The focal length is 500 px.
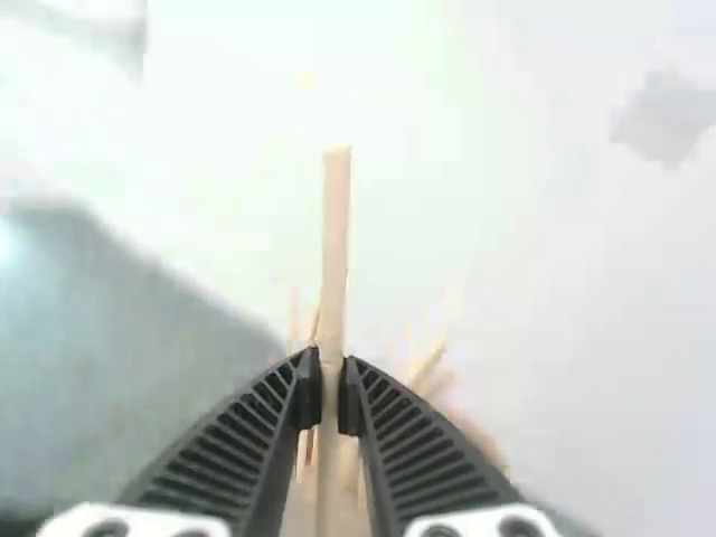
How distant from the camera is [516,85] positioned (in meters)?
0.44

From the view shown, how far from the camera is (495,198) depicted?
474mm

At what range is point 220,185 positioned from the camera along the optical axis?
61.9cm

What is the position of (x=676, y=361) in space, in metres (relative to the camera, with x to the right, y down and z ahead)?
(0.269, 0.081, 0.443)

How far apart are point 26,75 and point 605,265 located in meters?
0.79

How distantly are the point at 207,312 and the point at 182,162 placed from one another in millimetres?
195

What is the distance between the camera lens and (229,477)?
3.35 inches

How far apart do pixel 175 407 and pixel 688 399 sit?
1.496 ft

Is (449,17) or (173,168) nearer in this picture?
(449,17)

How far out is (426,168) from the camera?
1.626ft

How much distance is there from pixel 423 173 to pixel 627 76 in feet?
0.62

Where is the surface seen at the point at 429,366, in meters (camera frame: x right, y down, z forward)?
(0.066, 0.107, 0.556)

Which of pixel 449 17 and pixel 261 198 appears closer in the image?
pixel 449 17

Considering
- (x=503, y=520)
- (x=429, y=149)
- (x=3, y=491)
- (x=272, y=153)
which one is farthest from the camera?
(x=272, y=153)

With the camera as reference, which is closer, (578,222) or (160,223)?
(578,222)

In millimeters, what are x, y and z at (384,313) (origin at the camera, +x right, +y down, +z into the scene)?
(17, 50, 565)

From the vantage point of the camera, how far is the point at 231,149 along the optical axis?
0.60m

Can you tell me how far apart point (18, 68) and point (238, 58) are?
1.298 ft

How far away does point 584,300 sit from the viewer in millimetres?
463

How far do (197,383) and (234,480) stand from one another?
0.43 metres

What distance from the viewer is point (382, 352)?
0.58 metres

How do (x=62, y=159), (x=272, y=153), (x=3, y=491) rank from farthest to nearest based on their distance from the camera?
(x=62, y=159) → (x=272, y=153) → (x=3, y=491)

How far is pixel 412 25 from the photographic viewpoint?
0.46m
